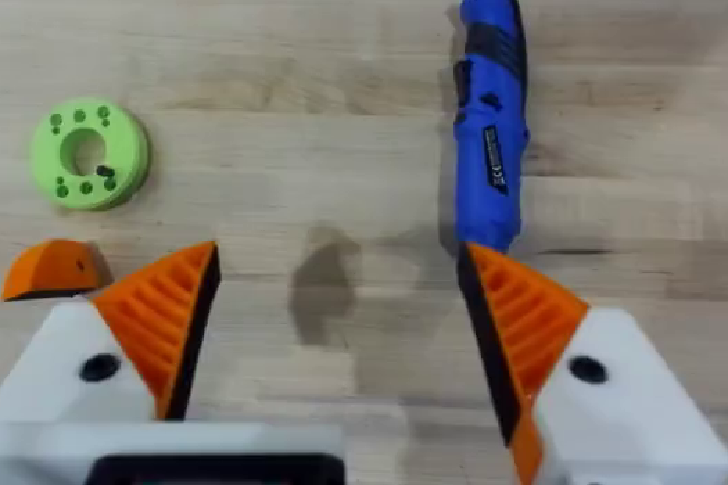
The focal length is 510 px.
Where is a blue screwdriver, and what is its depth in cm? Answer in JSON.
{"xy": [490, 111], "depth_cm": 36.7}
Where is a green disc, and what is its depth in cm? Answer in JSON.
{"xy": [89, 153], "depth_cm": 41.4}
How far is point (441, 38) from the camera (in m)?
0.413
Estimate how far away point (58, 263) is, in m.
0.352
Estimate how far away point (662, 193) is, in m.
0.397
